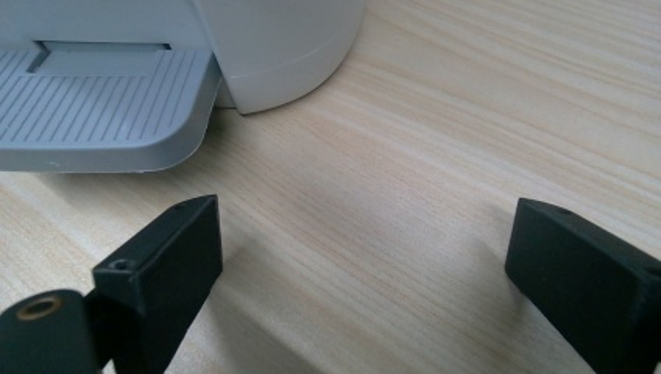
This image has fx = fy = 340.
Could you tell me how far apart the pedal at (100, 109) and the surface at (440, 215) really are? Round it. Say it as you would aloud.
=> Ten centimetres
